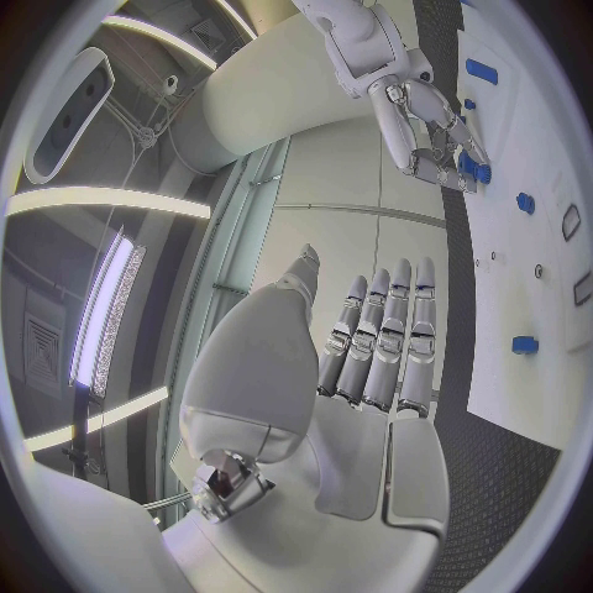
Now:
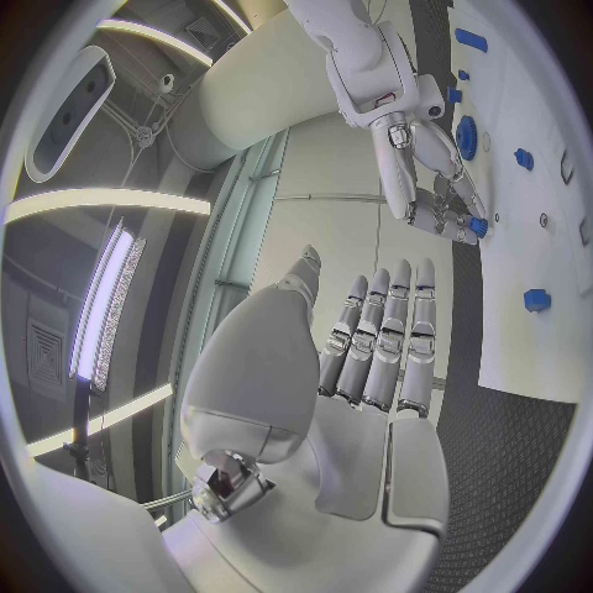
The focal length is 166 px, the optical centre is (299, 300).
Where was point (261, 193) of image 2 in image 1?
[261, 198]
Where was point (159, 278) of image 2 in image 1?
[158, 280]
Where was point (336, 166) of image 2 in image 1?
[336, 175]
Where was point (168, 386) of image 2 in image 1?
[164, 388]
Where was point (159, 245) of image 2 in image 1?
[159, 246]
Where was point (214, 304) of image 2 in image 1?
[211, 307]
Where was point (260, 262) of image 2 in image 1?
[258, 269]
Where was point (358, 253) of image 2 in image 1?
[357, 264]
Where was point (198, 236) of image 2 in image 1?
[197, 240]
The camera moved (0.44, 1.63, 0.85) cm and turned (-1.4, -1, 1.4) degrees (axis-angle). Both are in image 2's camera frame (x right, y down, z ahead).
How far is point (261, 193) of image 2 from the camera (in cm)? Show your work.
Same point in image 1: (261, 198)
Lens distortion: too large to triangulate
Depth ≈ 194.4 cm
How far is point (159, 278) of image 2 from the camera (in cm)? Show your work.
Same point in image 1: (158, 280)
Lens distortion: too large to triangulate
Depth ≈ 130.4 cm
